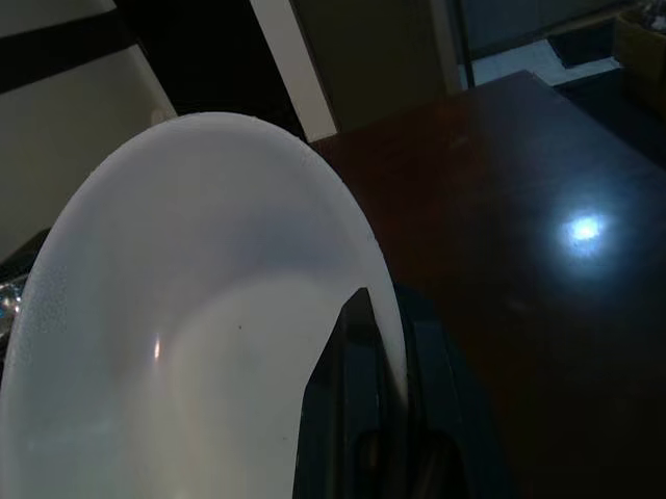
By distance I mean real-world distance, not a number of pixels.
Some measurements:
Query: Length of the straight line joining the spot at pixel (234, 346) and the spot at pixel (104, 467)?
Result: 5.6 centimeters
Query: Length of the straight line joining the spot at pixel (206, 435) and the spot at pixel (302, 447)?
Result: 8.6 centimeters
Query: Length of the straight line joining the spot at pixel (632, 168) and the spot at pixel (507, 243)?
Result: 12.4 centimeters
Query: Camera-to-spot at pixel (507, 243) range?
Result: 31.3 centimeters
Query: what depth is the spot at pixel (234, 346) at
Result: 13.9 centimeters
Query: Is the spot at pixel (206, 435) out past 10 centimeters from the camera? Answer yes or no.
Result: yes
